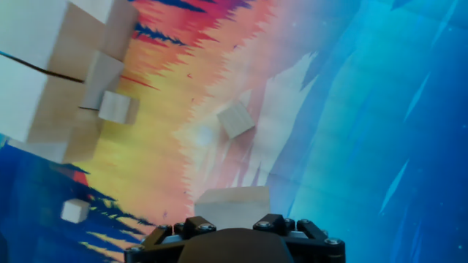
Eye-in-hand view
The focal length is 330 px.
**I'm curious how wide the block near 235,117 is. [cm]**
It measures about 2.9 cm.

